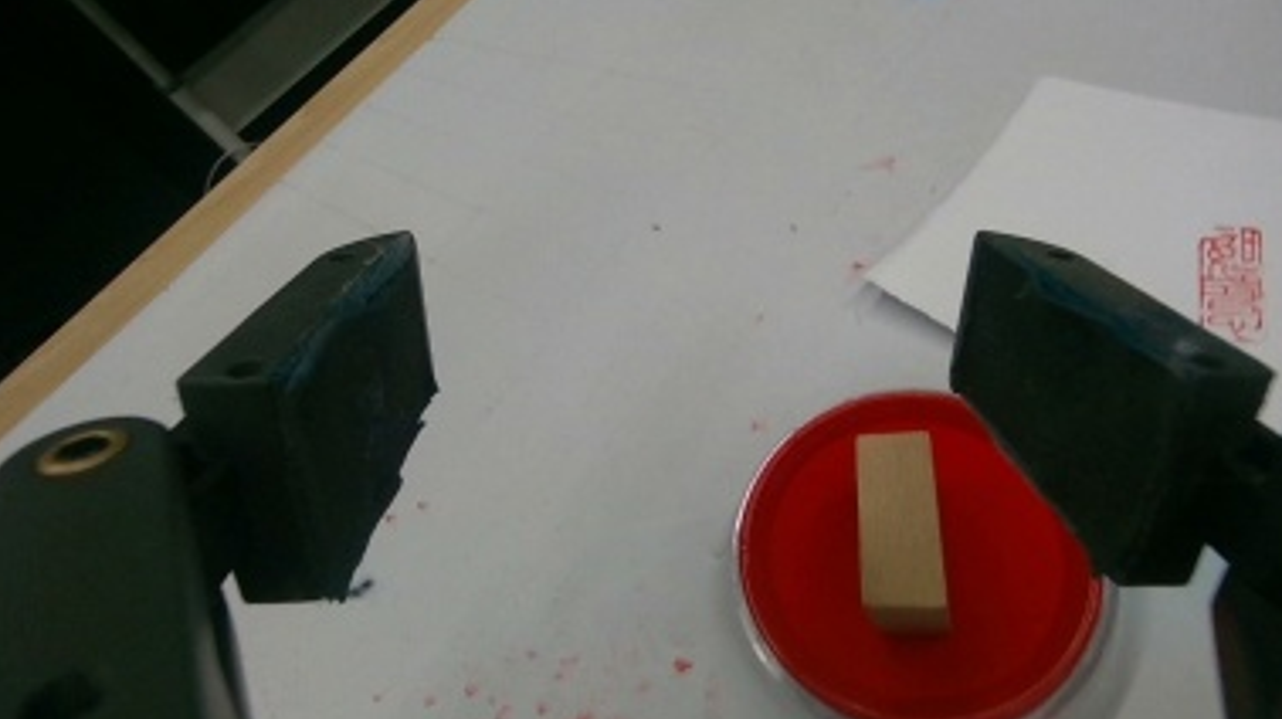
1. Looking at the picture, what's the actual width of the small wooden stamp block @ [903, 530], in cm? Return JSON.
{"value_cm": 1.4}
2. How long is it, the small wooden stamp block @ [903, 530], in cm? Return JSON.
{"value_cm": 3.7}
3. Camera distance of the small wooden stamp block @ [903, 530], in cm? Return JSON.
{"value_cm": 14.0}
